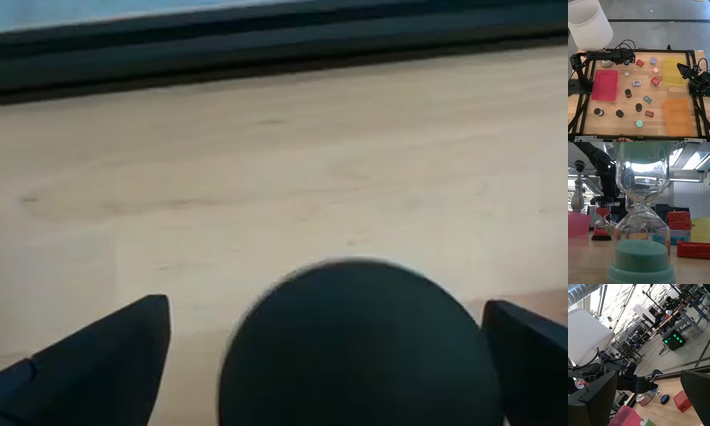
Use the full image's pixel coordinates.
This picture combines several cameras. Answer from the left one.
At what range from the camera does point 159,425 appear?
6.63 inches

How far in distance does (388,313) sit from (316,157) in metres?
0.119

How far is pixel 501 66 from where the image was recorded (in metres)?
0.211

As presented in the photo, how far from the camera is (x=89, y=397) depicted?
71 mm

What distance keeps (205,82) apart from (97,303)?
9.3cm

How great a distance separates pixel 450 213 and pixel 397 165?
0.087 feet

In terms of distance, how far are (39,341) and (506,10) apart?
21.1cm

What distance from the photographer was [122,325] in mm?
87

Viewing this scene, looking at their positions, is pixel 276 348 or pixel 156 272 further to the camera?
pixel 156 272

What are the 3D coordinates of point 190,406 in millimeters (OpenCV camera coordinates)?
(-31, 64, 170)

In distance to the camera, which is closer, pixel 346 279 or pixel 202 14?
pixel 346 279

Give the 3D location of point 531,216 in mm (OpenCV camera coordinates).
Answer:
(92, 2, 192)

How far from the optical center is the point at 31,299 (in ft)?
0.589

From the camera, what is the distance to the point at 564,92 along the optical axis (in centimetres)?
20.8

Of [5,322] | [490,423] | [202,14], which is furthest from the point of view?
[202,14]

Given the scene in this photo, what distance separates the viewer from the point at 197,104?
0.202 meters

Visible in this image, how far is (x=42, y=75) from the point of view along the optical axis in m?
0.194
